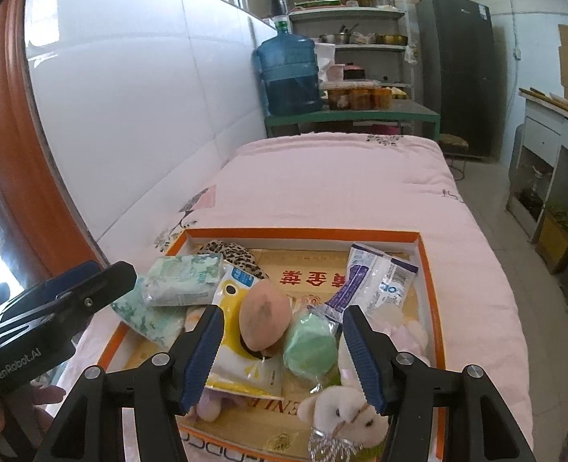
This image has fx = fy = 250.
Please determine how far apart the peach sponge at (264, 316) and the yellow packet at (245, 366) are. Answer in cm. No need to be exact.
4
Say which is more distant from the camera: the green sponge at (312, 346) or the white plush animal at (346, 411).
green sponge
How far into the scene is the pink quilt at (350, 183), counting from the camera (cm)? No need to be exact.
43
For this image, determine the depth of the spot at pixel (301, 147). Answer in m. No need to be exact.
0.60
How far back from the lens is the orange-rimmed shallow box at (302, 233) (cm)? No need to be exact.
29
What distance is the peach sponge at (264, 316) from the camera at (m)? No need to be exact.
0.17
